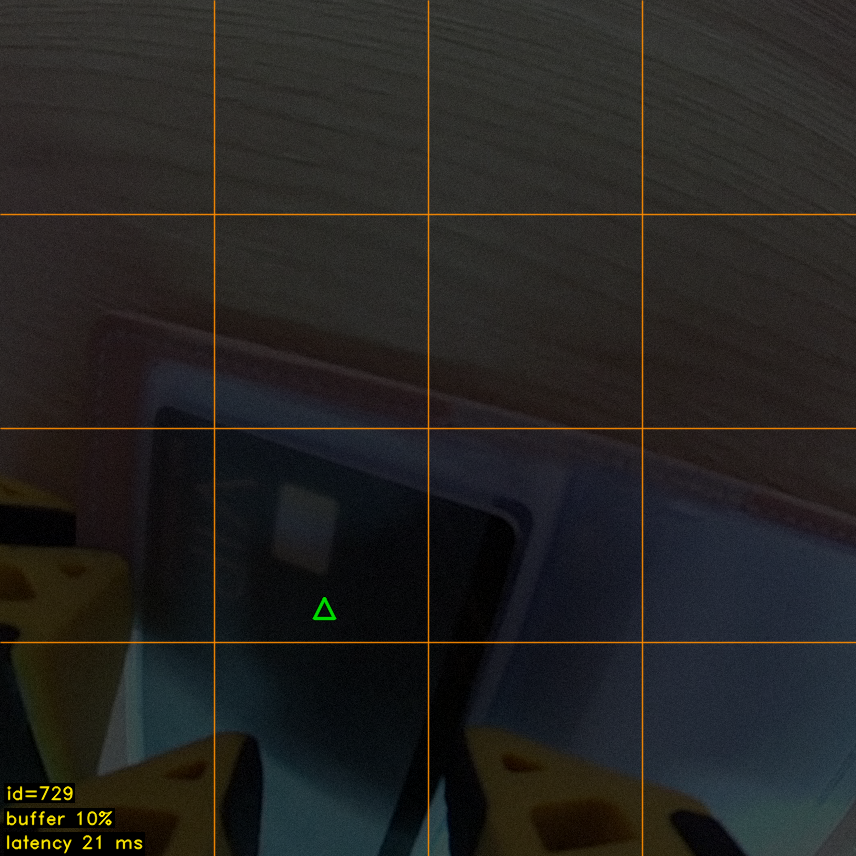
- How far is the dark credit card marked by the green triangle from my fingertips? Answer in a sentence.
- Distance is 0.024 m.
